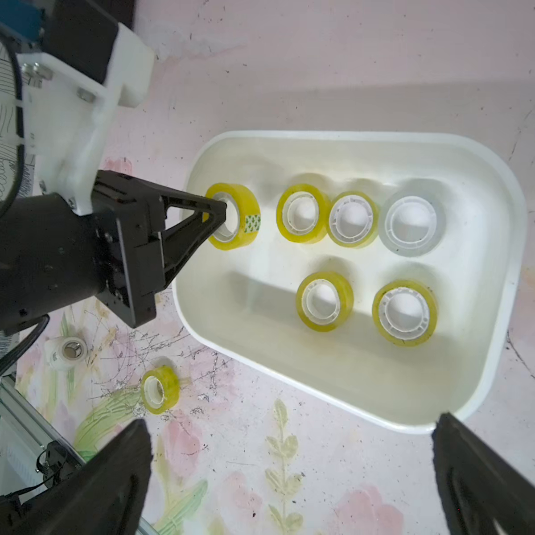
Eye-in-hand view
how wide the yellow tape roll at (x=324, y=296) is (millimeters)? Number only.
49
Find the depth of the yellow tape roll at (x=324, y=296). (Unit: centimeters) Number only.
26.9
